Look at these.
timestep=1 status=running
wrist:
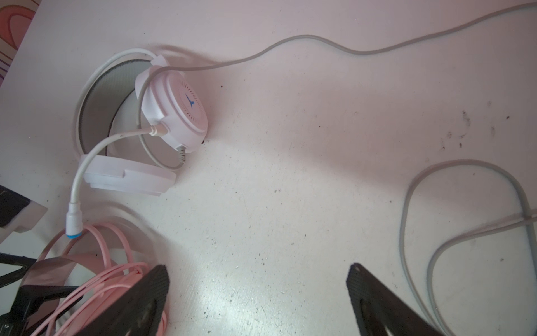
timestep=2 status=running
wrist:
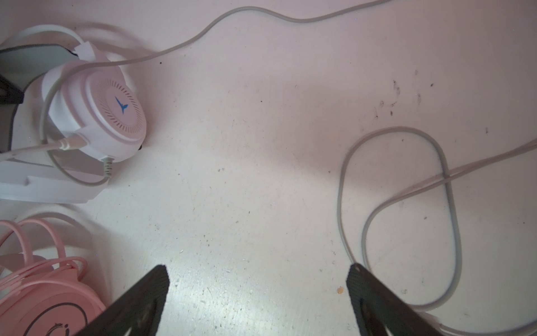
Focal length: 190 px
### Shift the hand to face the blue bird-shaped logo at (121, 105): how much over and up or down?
14.8 cm left, 5.1 cm up

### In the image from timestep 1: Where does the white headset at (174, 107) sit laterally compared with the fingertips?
8.8 cm left

